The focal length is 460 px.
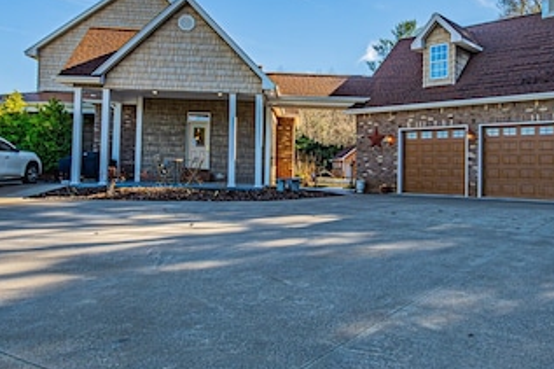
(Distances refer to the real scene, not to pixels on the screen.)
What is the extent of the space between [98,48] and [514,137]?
1519 cm

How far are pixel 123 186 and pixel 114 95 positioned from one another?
12.4 feet

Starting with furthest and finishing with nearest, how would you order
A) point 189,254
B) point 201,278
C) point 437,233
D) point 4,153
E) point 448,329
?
1. point 4,153
2. point 437,233
3. point 189,254
4. point 201,278
5. point 448,329

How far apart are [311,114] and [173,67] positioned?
2094 centimetres

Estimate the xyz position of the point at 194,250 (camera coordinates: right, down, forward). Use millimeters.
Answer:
(-985, 828, 6115)

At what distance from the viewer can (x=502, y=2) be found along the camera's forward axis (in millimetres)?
24227

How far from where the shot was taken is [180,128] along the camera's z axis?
59.2ft

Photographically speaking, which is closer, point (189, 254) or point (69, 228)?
point (189, 254)

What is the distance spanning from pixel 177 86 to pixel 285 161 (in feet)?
28.7

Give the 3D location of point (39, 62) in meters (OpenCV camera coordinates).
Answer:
(-10.77, -5.74, 23.15)

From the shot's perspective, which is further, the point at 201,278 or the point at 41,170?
the point at 41,170

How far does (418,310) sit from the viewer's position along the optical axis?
3617mm

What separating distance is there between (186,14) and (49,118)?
309 inches

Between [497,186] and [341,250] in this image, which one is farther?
[497,186]

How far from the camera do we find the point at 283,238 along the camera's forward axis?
697 cm

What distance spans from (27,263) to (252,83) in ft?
33.5

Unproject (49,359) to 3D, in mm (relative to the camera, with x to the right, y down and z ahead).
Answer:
(-1297, 1017, 2982)

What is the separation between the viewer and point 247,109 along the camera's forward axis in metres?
17.8

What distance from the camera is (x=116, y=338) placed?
3268mm

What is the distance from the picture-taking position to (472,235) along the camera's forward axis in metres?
7.02

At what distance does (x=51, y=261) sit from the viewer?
562cm

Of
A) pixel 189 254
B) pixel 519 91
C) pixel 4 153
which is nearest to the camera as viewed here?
pixel 189 254

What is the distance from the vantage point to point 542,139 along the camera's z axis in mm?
13063
